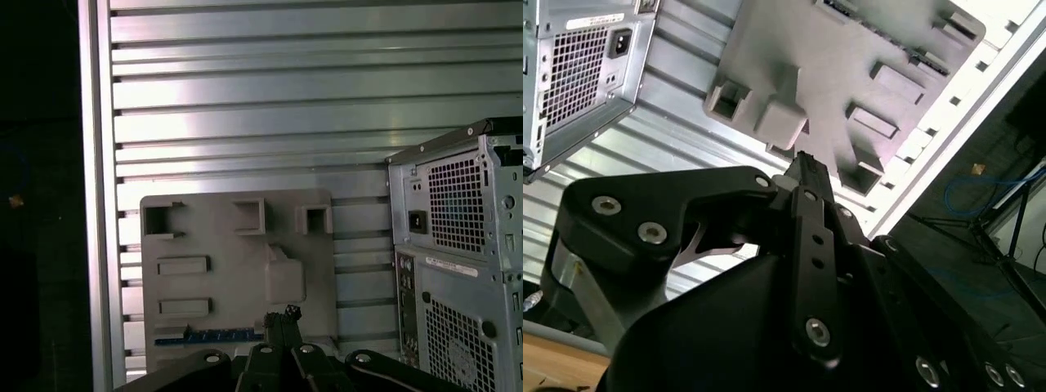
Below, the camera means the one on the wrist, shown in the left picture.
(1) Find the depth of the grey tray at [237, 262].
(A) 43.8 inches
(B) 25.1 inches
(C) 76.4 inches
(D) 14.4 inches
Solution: (D)
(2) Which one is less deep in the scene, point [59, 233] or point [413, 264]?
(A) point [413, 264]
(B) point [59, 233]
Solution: (A)
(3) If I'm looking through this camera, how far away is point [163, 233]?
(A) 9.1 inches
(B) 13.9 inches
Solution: (B)
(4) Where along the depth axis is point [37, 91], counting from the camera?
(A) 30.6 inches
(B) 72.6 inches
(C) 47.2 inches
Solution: (C)
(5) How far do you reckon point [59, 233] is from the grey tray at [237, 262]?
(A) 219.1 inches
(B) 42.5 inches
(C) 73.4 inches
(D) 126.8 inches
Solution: (B)
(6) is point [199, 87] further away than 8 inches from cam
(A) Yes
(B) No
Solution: (A)
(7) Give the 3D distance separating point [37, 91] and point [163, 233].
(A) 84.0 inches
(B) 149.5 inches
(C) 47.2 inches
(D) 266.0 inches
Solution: (C)
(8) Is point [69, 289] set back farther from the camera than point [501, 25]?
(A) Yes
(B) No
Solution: (A)
